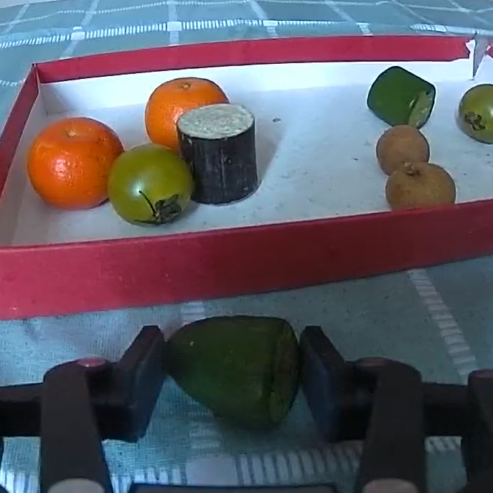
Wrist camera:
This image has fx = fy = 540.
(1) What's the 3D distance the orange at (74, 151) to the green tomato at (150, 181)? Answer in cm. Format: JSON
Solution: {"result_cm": 3.9}
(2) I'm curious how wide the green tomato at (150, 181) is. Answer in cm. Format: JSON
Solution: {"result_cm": 3.4}
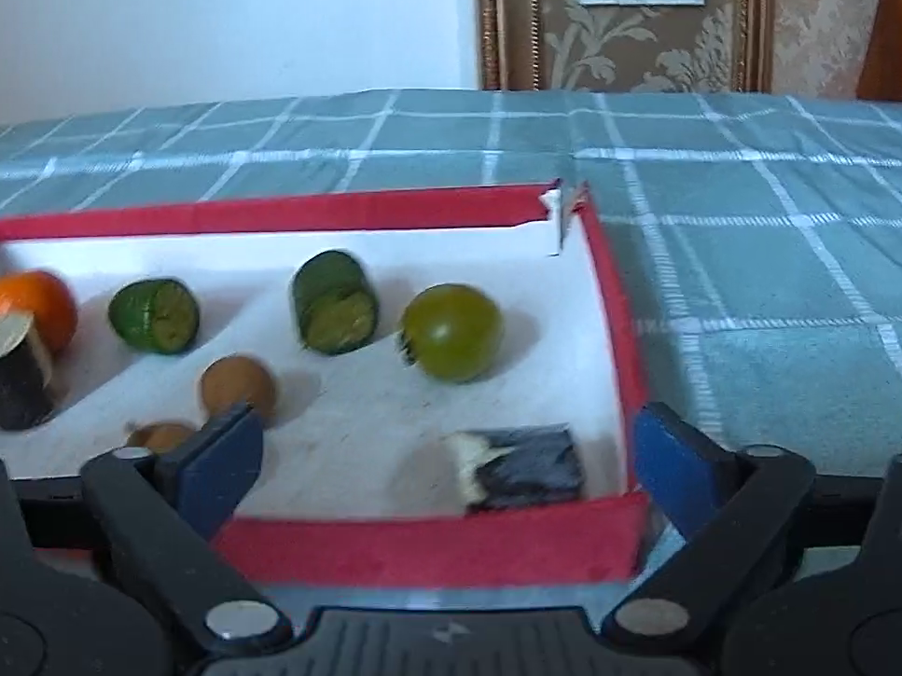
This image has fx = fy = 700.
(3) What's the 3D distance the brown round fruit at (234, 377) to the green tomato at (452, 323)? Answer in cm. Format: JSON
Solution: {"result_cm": 7.6}
